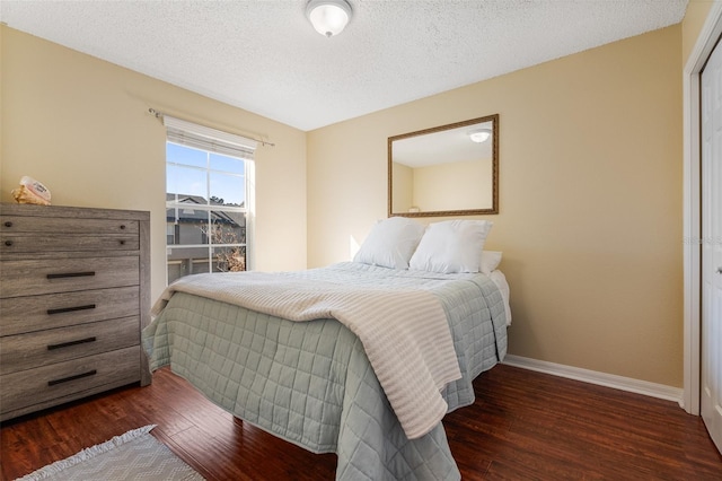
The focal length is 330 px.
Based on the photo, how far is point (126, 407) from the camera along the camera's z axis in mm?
1983

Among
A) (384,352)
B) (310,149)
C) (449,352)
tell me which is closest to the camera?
(384,352)

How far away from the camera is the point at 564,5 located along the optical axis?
6.30 feet

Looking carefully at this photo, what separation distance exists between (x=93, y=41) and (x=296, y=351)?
263 centimetres

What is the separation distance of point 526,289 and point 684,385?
3.32 ft

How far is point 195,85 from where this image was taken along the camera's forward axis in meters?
2.89

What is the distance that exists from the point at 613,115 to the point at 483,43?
1.03m

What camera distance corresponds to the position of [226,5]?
1920 millimetres

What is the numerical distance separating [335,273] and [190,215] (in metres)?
1.62

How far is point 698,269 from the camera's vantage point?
1.85 metres

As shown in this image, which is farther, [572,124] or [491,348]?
[572,124]

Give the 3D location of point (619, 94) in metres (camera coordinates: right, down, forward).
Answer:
(1.78, -1.00, 2.25)

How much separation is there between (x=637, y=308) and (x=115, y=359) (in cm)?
350

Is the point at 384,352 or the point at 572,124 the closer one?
the point at 384,352

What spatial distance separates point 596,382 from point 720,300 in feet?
3.40

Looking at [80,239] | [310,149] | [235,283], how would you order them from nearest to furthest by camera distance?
[235,283] < [80,239] < [310,149]

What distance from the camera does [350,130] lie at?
3717 mm

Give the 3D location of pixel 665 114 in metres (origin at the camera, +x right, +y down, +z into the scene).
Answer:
(1.96, -0.81, 2.11)

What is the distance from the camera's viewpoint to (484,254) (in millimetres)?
2525

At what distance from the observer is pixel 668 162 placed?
2096 mm

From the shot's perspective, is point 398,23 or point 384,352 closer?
point 384,352

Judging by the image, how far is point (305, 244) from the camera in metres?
4.14

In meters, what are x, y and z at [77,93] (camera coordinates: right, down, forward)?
(-2.05, -1.06, 2.36)
